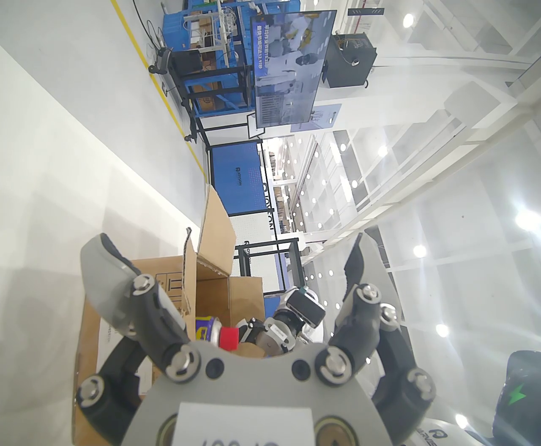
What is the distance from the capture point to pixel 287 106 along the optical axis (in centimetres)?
273.9

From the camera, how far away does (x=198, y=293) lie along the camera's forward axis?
56.3 centimetres

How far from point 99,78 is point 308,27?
6.528 ft

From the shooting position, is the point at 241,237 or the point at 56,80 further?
the point at 241,237

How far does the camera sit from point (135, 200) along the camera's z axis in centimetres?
41.9

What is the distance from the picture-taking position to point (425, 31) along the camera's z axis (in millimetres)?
2974

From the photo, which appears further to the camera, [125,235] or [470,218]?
[470,218]

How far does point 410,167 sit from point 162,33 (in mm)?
4879

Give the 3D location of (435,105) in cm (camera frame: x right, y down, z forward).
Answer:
(299.7, -206.1, 321.3)

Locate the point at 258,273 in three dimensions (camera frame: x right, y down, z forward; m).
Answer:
(0.002, 0.750, 3.277)

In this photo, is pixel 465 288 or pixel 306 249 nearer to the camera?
pixel 465 288

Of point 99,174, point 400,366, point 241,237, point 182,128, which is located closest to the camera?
point 400,366

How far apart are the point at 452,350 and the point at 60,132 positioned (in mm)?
6401

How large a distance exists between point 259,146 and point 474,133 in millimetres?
3836

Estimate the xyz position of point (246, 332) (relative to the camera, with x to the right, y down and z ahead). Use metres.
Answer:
(-0.023, 0.198, 0.376)

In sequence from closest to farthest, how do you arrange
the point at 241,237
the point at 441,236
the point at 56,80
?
the point at 56,80, the point at 241,237, the point at 441,236

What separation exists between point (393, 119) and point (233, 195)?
3.142m

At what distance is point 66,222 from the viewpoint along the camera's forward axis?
25.2 centimetres

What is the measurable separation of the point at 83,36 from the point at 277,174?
16.437ft

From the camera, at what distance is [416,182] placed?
4169mm

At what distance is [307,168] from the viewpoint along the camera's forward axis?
5.854m

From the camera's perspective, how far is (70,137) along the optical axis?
0.271 metres

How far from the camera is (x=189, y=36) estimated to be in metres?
2.335
